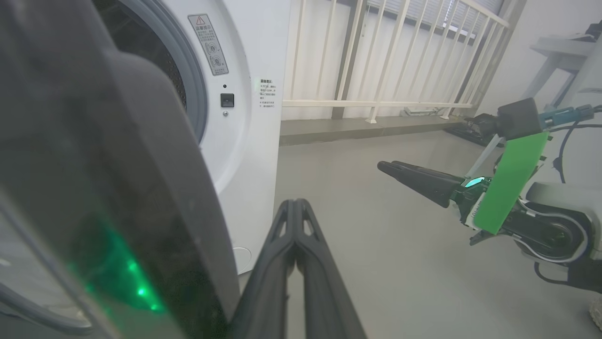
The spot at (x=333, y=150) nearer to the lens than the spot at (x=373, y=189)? No.
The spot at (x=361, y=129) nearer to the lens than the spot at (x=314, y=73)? No.
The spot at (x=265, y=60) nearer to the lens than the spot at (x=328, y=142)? Yes.
